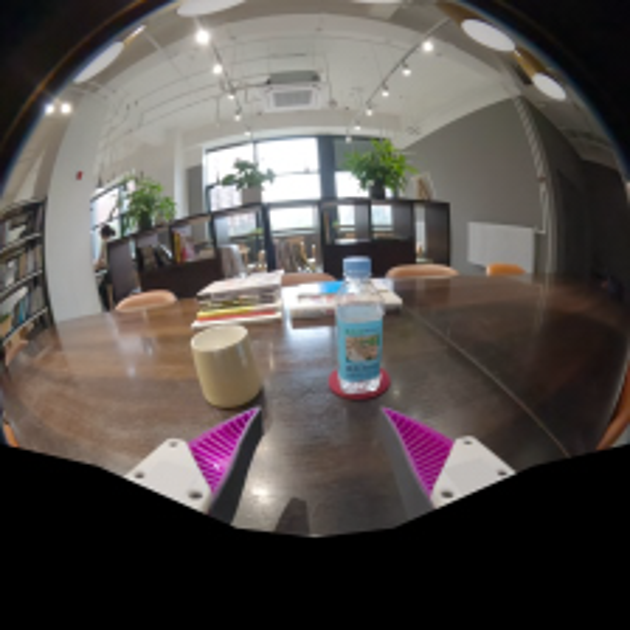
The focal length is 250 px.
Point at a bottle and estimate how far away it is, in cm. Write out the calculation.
Pixel: (358, 310)
Edge pixels: (338, 324), (381, 324)
Size in pixels = 381 - 338 = 43 px
True size ≈ 5.1 cm
Distance = focal length × true size / size in pixels = 250 × 5.1 / 43 = 29.7 cm
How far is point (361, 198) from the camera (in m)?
1.68
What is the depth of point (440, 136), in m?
3.59
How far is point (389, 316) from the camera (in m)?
0.58
